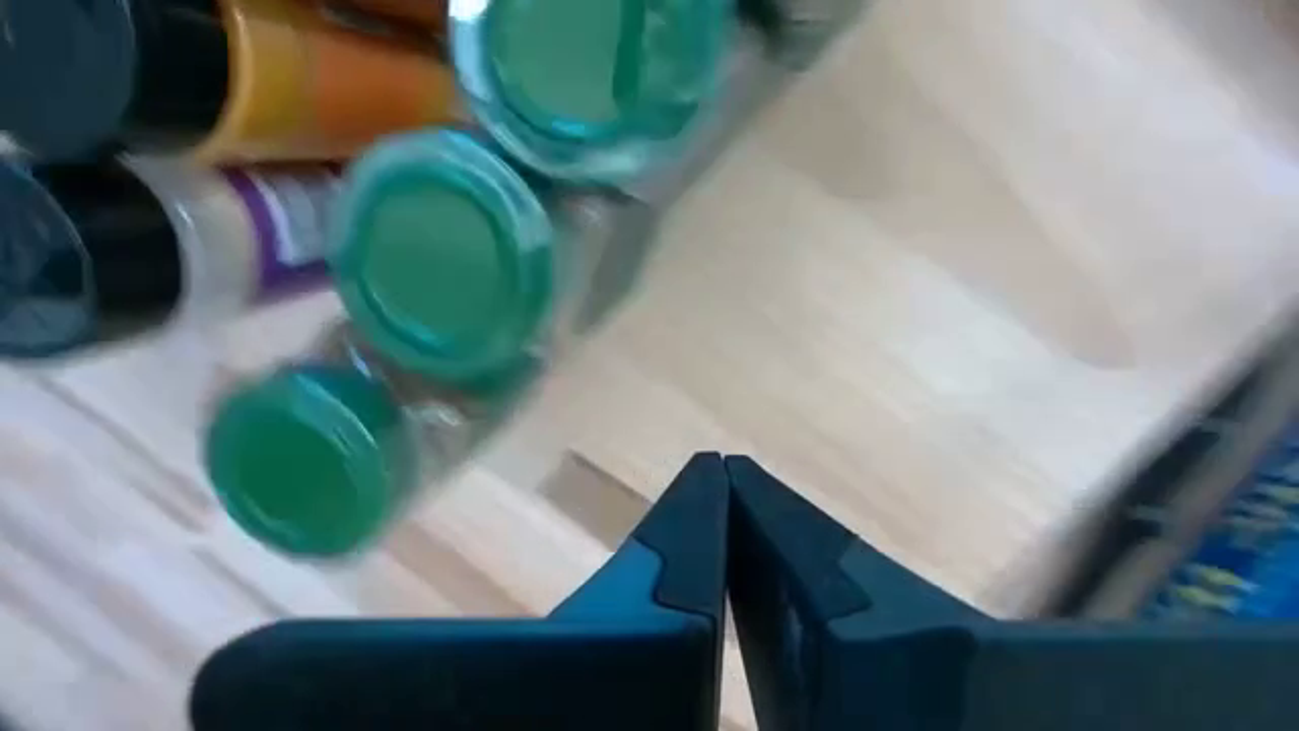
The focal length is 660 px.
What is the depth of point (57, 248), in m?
0.14
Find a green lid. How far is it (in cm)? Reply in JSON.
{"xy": [313, 453], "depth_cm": 14.1}
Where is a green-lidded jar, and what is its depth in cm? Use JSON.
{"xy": [583, 72], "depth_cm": 10.8}
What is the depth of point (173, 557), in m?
0.36
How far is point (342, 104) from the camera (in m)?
0.19
